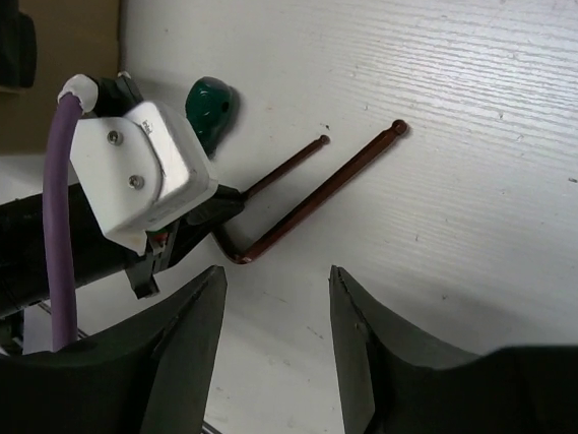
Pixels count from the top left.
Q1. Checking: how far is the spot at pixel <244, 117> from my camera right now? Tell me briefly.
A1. Maybe 0.319 m.

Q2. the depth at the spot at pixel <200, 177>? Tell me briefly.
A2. Roughly 0.156 m.

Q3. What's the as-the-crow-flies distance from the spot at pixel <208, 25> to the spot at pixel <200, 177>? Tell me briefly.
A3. My estimate is 0.223 m.

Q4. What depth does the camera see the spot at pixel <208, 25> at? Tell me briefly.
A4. Approximately 0.327 m.

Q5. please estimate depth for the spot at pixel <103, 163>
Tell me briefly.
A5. Depth: 0.154 m.

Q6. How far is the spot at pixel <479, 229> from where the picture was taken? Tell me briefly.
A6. Roughly 0.238 m from the viewpoint.

